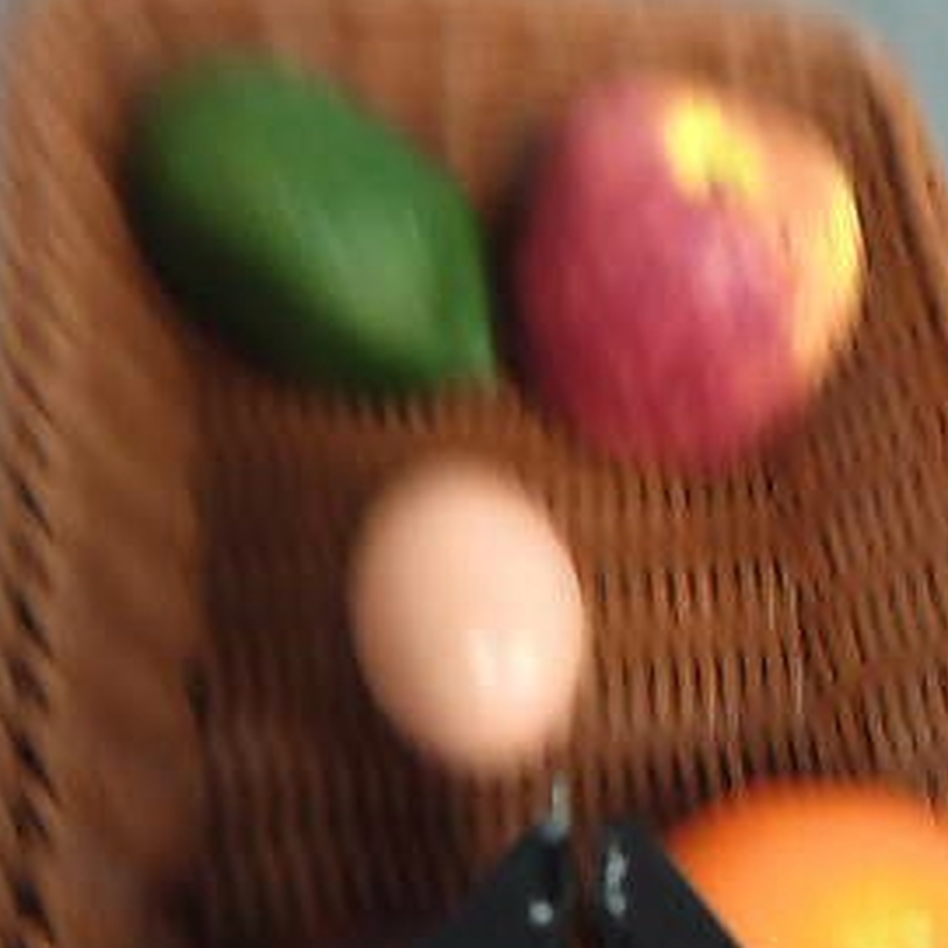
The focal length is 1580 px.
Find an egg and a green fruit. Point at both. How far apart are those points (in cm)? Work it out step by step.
Egg: pixel (470, 631), depth ≈ 27.3 cm
Green fruit: pixel (309, 236), depth ≈ 29.8 cm
Gap across the image ≈ 7.9 cm
Depth gap = 29.8 − 27.3 = 2.5 cm
Total distance = √(gap across the image² + depth gap²) = √(7.9² + 2.5²) = 8.3 cm
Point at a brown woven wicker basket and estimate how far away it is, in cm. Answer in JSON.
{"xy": [869, 603], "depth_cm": 32.6}
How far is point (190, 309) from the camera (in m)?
0.325
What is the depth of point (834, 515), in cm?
33.9
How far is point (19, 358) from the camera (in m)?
0.257
